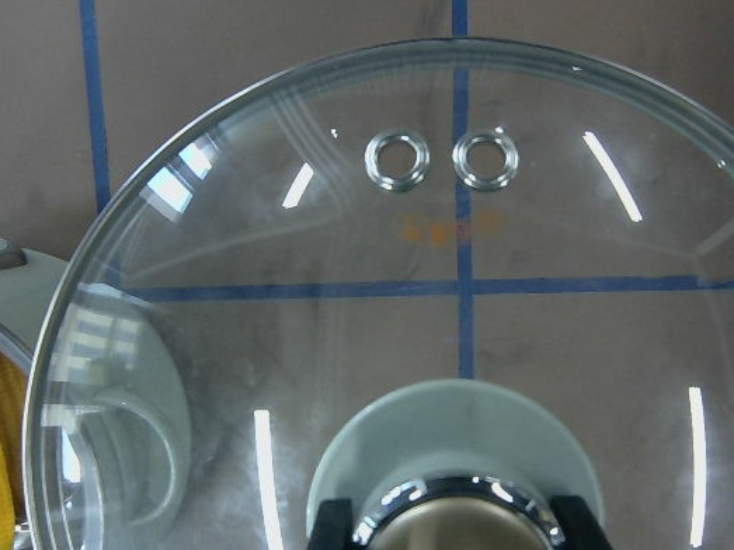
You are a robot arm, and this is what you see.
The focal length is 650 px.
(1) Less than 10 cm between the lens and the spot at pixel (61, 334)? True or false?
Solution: False
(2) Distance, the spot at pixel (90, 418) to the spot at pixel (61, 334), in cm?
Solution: Around 3.0 cm
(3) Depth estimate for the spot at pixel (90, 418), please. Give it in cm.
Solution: Around 21.8 cm
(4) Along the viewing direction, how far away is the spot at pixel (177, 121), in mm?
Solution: Around 442 mm
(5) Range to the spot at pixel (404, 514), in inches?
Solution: Around 5.1 in
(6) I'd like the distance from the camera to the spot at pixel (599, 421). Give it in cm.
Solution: Around 42.0 cm
